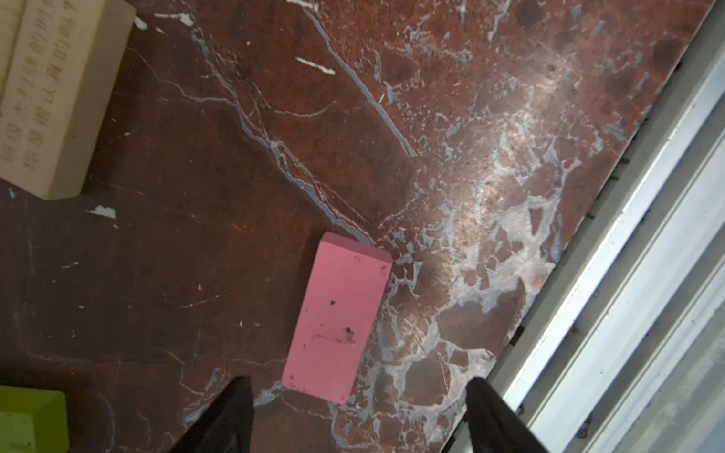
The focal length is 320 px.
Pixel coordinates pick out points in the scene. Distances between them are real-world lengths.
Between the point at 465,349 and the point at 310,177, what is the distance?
0.320 feet

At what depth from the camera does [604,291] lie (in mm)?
137

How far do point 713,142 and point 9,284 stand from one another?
300 millimetres

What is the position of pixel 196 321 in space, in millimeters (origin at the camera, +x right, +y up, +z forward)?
(-74, -40, 146)

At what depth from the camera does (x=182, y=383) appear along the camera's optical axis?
15.3 cm

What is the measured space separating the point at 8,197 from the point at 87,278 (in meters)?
0.04

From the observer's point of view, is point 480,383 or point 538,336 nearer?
point 480,383

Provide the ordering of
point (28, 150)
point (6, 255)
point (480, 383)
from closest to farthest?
point (480, 383) < point (28, 150) < point (6, 255)

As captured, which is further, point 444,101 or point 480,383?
point 444,101

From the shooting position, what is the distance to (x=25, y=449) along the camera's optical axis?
144 mm

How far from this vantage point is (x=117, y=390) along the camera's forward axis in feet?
0.51

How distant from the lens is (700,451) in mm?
147

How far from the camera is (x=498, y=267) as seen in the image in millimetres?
136

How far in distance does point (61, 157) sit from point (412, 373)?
0.16 metres

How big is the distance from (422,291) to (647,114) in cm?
10.9

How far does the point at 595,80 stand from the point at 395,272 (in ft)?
0.34

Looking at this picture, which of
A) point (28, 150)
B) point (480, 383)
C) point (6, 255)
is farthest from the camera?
point (6, 255)

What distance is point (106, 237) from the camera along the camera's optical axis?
139mm

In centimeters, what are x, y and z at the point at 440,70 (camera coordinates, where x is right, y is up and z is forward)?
(3.0, 5.6, 12.1)

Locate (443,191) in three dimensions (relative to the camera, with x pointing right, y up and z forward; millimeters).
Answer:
(33, 13, 130)

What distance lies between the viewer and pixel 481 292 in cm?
13.9

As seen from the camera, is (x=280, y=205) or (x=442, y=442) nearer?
(x=280, y=205)

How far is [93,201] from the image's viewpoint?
0.14 meters
